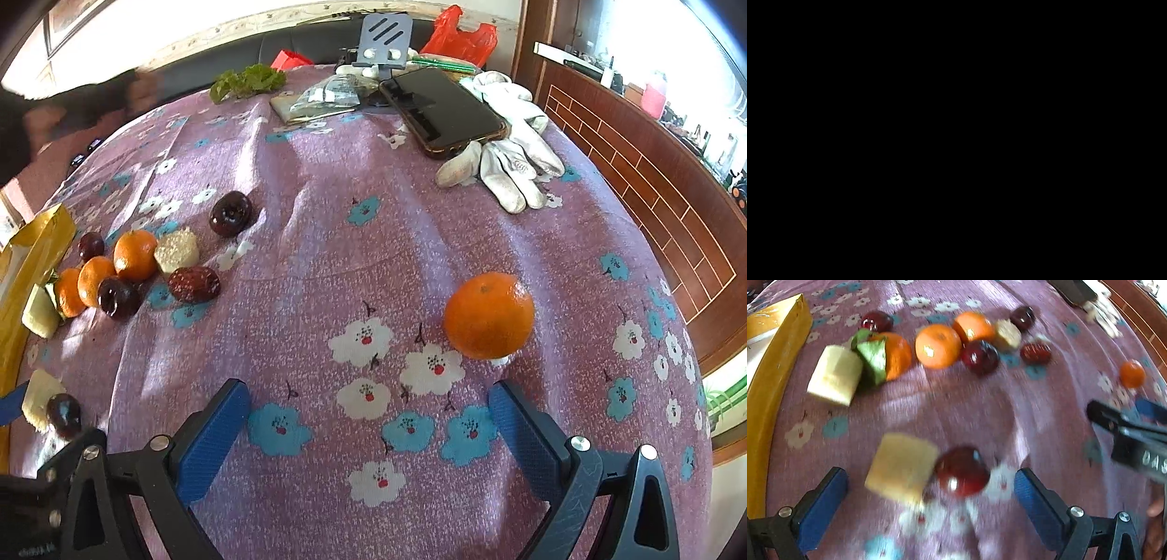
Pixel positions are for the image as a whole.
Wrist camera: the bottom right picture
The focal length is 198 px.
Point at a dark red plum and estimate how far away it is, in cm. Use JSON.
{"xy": [962, 472], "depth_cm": 9.2}
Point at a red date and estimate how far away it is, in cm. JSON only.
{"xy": [1035, 352], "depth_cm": 14.5}
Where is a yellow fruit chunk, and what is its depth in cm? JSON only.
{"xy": [901, 465], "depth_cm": 8.8}
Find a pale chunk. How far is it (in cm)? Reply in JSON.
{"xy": [835, 376], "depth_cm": 10.6}
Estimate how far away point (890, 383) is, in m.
0.142
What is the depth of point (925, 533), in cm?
9.2
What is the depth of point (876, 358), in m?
0.120
